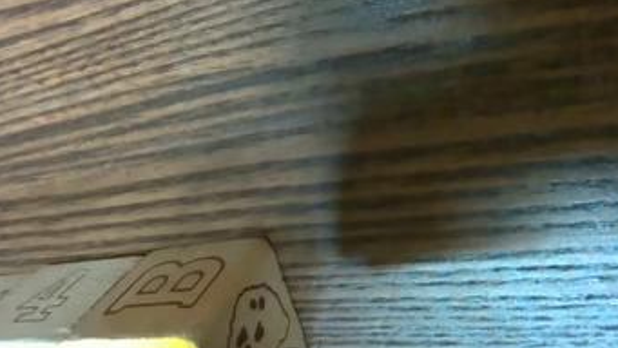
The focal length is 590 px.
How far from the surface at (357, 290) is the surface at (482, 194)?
They're about 0.031m apart.
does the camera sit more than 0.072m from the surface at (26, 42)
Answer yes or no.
Yes.
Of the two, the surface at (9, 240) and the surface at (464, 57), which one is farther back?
The surface at (9, 240), by depth.
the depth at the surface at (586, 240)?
The depth is 0.094m.
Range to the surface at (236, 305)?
0.099m, roughly.
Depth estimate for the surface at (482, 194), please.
Roughly 0.096m.
